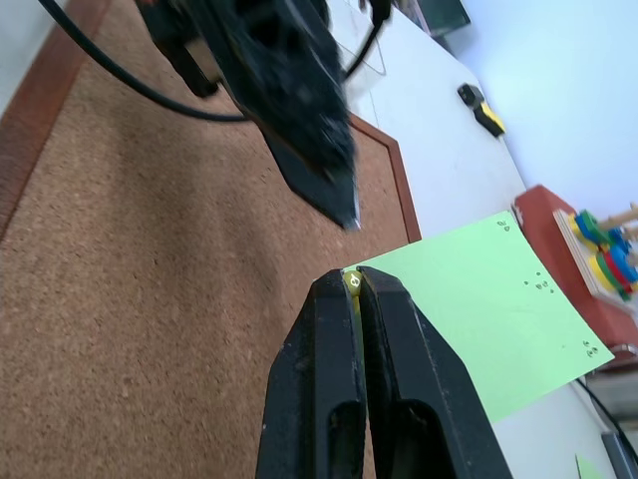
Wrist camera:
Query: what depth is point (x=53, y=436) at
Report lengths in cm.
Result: 12.8 cm
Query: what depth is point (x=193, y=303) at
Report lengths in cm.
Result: 18.3 cm
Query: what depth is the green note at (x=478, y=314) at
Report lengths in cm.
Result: 12.0 cm
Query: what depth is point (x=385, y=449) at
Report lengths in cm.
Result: 6.4 cm
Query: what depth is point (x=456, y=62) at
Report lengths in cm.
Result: 83.0 cm
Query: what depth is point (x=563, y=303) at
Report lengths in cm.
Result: 12.5 cm
